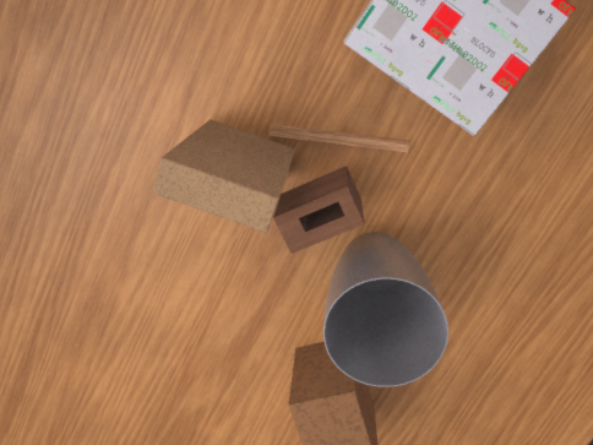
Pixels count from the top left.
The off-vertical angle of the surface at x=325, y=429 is 90°.
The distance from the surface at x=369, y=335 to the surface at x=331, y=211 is 0.111 m.
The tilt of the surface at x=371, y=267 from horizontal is 88°.
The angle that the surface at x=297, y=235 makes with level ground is 1°.
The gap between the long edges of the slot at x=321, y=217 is 0.013 m.
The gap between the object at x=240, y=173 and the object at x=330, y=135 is 0.005 m.
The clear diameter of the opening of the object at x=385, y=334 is 0.088 m.
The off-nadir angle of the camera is 20°.
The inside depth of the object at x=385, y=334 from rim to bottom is 0.128 m.
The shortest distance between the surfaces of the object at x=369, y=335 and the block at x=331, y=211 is 0.020 m.
